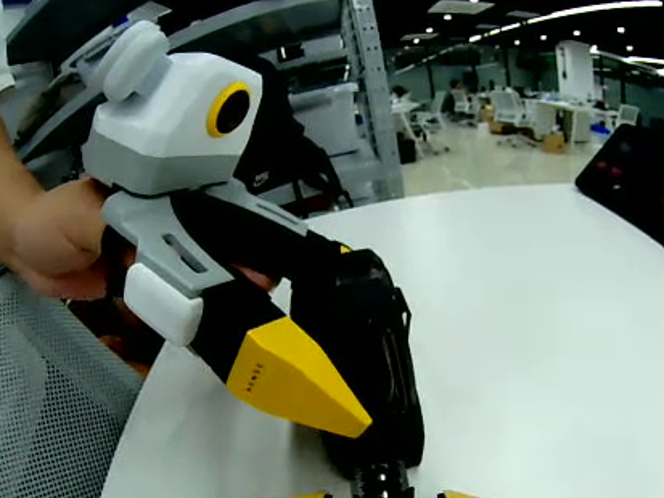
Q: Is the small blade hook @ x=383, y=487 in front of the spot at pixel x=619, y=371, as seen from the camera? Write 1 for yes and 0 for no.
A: 1
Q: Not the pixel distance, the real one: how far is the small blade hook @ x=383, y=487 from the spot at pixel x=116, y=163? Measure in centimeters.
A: approx. 17.3 cm
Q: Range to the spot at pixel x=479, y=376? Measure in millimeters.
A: approx. 170 mm
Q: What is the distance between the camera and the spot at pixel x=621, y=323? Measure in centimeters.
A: approx. 17.1 cm
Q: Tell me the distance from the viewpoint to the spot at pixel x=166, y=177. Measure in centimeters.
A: approx. 12.9 cm
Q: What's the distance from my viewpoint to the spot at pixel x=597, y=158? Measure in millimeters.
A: approx. 388 mm
